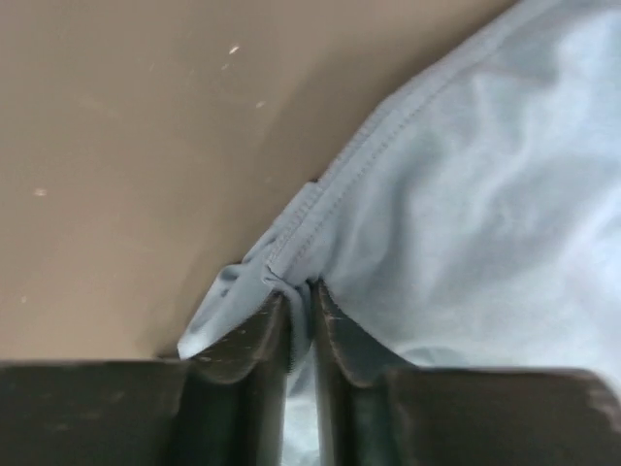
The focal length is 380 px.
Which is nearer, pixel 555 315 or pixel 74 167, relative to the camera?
pixel 74 167

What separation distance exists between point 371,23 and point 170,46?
7.4cm

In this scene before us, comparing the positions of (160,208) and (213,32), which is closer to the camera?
(213,32)

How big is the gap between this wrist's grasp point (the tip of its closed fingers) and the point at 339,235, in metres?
0.03

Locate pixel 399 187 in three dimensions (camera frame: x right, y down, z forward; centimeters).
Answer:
(3.6, -2.0, 15.5)

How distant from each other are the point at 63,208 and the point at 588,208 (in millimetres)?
228

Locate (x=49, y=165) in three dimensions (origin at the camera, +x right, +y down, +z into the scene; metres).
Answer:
(-0.099, -0.027, 0.143)

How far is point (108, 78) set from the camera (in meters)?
0.13

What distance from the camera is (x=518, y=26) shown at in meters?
0.14

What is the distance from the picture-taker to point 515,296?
18.1 centimetres

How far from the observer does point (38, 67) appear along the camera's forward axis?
12.9 cm

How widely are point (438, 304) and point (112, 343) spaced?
0.16m

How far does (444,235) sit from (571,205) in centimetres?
6.2

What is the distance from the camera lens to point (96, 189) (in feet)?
0.49

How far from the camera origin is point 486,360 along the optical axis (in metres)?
0.19

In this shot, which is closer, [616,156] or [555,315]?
[616,156]

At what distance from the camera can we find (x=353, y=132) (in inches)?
6.21

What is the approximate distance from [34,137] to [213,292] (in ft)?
0.30

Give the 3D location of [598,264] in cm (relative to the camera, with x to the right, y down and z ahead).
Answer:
(14.1, 1.4, 18.4)

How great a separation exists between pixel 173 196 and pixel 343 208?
0.230 ft

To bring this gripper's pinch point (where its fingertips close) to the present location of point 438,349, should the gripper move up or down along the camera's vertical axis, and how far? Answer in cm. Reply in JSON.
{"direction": "down", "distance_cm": 3.5}

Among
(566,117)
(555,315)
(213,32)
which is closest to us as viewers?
(213,32)

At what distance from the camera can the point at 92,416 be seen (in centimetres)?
3.1

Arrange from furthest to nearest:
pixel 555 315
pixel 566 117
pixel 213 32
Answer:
pixel 555 315 → pixel 566 117 → pixel 213 32

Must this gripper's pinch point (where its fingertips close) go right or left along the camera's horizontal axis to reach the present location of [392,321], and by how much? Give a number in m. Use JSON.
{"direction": "right", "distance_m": 0.041}

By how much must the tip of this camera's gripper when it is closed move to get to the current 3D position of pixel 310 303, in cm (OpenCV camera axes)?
(0.4, 0.7, 0.4)

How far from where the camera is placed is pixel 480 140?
0.15 m
